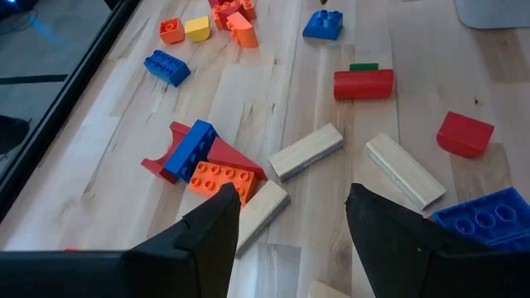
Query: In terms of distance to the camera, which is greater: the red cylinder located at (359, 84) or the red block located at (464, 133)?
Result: The red cylinder
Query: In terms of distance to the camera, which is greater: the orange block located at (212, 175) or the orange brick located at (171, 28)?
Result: The orange brick
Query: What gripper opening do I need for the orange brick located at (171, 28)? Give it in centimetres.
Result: Around 3.8 cm
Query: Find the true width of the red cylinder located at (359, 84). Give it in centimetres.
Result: Around 2.9 cm
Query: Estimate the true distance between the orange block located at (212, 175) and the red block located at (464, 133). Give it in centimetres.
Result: Around 24.0 cm
